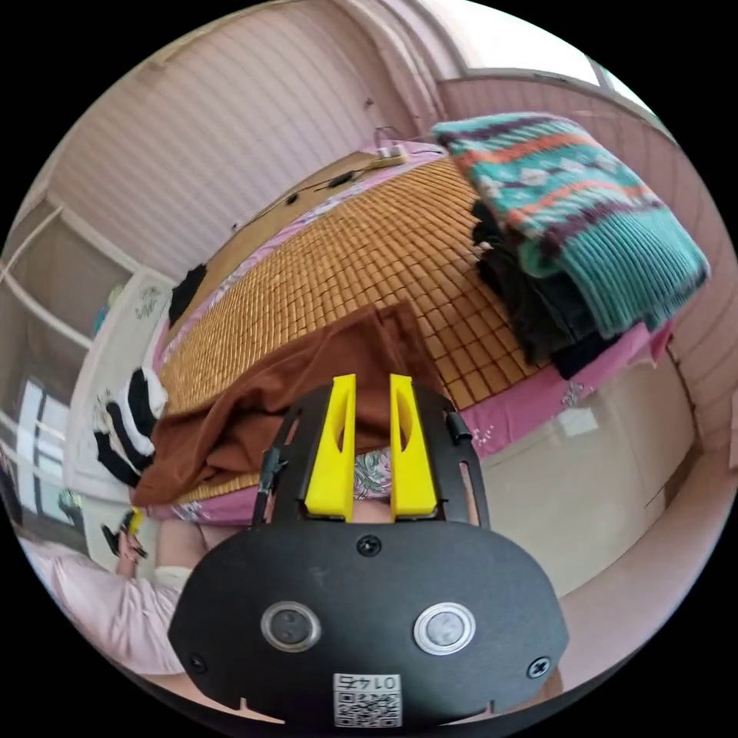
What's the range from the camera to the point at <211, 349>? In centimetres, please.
The point at <211, 349> sits about 69.2 cm away.
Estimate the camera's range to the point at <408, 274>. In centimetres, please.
Around 39.5 cm.
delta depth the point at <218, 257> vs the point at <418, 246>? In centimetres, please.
The gap is 91.7 cm.
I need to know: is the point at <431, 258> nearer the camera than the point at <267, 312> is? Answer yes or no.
Yes
